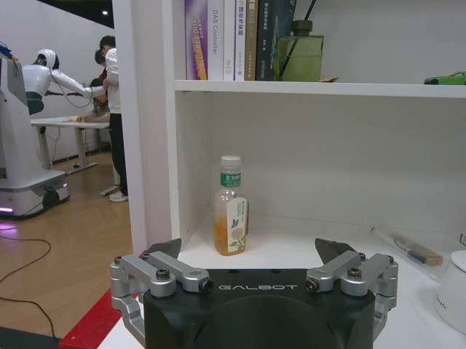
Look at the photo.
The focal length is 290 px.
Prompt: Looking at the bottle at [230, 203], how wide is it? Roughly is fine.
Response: Roughly 0.07 meters.

